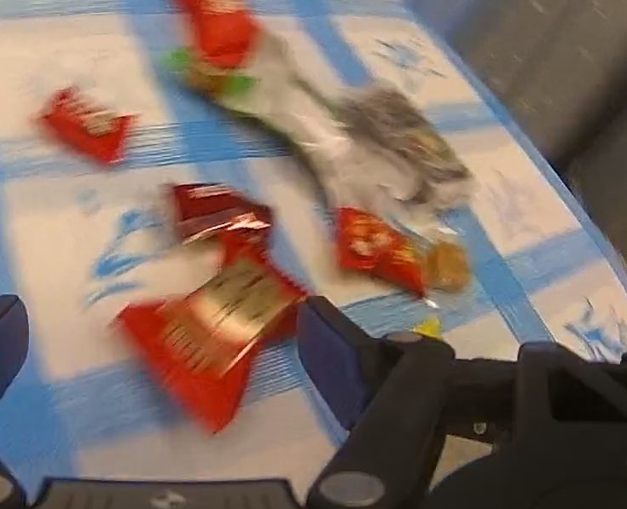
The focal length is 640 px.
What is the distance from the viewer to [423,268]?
29.4 centimetres

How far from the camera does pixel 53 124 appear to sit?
0.244m

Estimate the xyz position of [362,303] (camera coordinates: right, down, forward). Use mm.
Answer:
(22, 22, 279)

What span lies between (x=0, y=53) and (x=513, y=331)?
0.944 feet

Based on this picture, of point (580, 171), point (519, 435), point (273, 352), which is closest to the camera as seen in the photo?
point (519, 435)

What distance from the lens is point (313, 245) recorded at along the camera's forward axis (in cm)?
28.6

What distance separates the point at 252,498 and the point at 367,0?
17.53 inches

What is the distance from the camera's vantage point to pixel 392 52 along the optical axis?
16.65 inches

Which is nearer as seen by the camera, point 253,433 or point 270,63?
point 253,433

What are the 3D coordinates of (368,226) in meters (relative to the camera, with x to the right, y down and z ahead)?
(0.024, -0.012, 0.285)

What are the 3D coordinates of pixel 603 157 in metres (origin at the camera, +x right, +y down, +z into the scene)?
(0.620, -0.176, 1.236)

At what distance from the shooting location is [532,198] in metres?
0.389

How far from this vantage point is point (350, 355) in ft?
0.369

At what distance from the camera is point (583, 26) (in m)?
1.103

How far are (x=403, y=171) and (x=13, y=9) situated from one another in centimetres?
21.7

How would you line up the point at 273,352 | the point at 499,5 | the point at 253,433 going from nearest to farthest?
the point at 253,433
the point at 273,352
the point at 499,5

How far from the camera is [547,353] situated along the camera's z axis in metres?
0.098

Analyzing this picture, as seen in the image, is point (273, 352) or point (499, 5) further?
point (499, 5)

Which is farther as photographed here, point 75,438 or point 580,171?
point 580,171

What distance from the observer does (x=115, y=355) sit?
214 millimetres

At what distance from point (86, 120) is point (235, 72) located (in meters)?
0.091

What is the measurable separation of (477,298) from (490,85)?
103.8 centimetres

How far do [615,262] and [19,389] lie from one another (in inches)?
14.03
